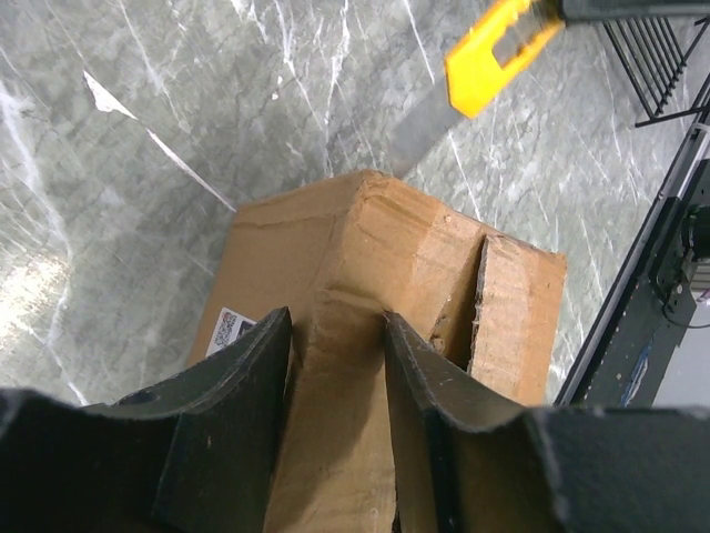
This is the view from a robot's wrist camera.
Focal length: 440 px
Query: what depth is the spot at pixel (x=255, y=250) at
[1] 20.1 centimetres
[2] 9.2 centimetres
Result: 1
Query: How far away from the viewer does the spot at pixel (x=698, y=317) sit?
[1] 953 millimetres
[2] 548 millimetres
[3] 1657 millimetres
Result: 2
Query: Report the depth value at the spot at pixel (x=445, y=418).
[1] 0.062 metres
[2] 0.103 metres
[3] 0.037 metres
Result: 1
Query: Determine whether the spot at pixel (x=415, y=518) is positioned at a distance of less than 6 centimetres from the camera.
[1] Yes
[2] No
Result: 2
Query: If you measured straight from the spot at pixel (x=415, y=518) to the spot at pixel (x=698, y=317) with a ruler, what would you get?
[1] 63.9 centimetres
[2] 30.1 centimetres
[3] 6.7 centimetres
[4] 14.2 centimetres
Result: 1
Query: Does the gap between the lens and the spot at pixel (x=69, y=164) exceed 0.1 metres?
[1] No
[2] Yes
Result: 2
